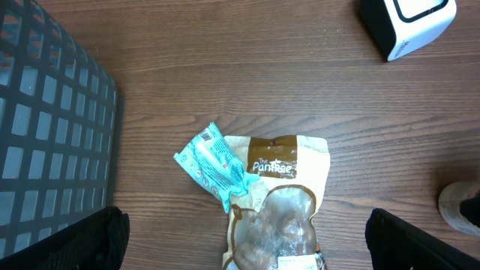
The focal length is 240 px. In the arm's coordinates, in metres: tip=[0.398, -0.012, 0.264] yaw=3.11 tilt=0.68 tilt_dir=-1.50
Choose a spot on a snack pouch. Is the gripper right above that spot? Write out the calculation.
Snack pouch: pixel (272, 235)
Spot straight below the gripper: (253, 199)
Offset right in the image ~ 0.025 m
Offset up in the image ~ -0.046 m
Image right, in the arm's axes = (cos(yaw), sin(yaw)) = (cos(3.11), sin(3.11)) = (-1.000, 0.032)
Image up, in the arm's axes = (-sin(yaw), cos(yaw)) = (-0.032, -1.000)
Move = offset right * image right + offset up * image up = 0.025 * (-1.000, 0.032) + (-0.046) * (-0.032, -1.000) = (-0.024, 0.047) m
New position = tip + move = (0.398, -0.012) + (-0.024, 0.047) = (0.374, 0.035) m
Distance to move = sqrt((-0.024)**2 + 0.047**2) = 0.053 m
Lined up (within 0.02 m)? 0.053 >= 0.02, so no
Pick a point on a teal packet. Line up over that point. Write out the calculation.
Teal packet: pixel (207, 160)
Spot straight below the gripper: (253, 199)
Offset right in the image ~ -0.063 m
Offset up in the image ~ 0.051 m
Image right, in the arm's axes = (cos(yaw), sin(yaw)) = (cos(3.11), sin(3.11)) = (-1.000, 0.032)
Image up, in the arm's axes = (-sin(yaw), cos(yaw)) = (-0.032, -1.000)
Move = offset right * image right + offset up * image up = -0.063 * (-1.000, 0.032) + 0.051 * (-0.032, -1.000) = (0.061, -0.053) m
New position = tip + move = (0.398, -0.012) + (0.061, -0.053) = (0.459, -0.065) m
Distance to move = sqrt(0.061**2 + (-0.053)**2) = 0.081 m
Lined up before moving (within 0.02 m)? 0.081 >= 0.02, so no
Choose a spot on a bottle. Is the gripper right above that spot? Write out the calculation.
Bottle: pixel (459, 199)
Spot straight below the gripper: (253, 199)
Offset right in the image ~ 0.259 m
Offset up in the image ~ 0.002 m
Image right, in the arm's axes = (cos(yaw), sin(yaw)) = (cos(3.11), sin(3.11)) = (-1.000, 0.032)
Image up, in the arm's axes = (-sin(yaw), cos(yaw)) = (-0.032, -1.000)
Move = offset right * image right + offset up * image up = 0.259 * (-1.000, 0.032) + 0.002 * (-0.032, -1.000) = (-0.259, 0.006) m
New position = tip + move = (0.398, -0.012) + (-0.259, 0.006) = (0.139, -0.006) m
Distance to move = sqrt((-0.259)**2 + 0.006**2) = 0.259 m
Lined up (within 0.02 m)? 0.259 >= 0.02, so no
